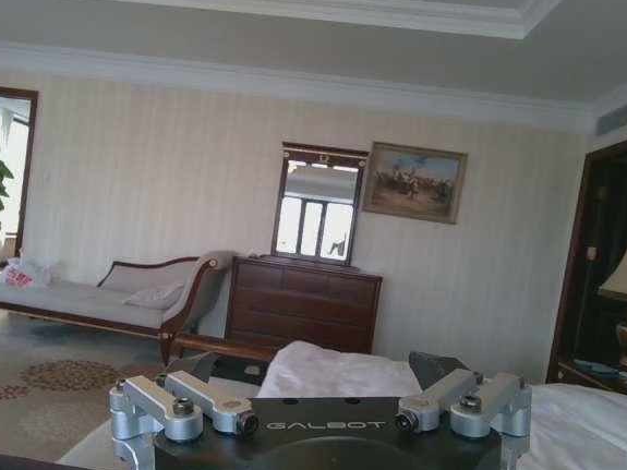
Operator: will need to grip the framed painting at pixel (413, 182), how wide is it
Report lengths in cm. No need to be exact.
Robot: 79cm
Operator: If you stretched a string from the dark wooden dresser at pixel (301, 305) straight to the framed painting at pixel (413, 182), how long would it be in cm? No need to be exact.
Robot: 140cm
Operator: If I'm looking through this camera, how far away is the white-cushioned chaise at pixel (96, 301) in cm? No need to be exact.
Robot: 315cm
